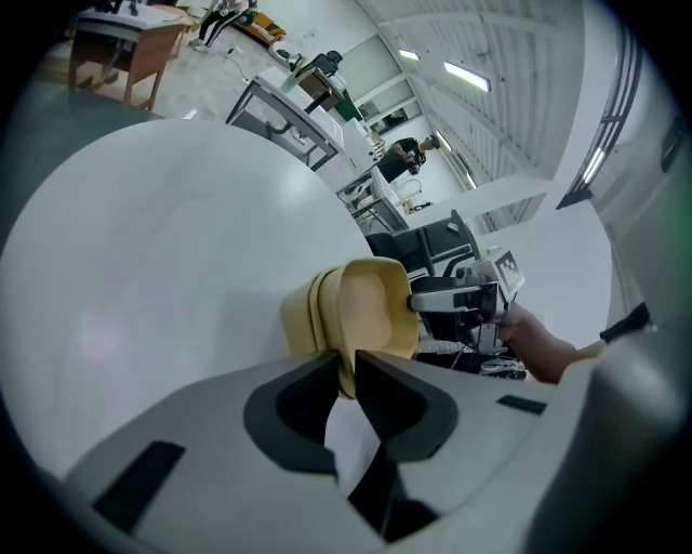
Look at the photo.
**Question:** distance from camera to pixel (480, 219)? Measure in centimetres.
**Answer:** 391 cm

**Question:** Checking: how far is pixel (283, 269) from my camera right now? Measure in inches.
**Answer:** 7 in

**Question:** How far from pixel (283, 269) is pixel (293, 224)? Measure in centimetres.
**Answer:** 7 cm

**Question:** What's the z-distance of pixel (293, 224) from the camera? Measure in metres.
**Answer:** 0.20 m

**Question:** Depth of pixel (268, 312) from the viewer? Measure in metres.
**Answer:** 0.15 m

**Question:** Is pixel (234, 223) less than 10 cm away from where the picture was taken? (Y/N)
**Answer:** N

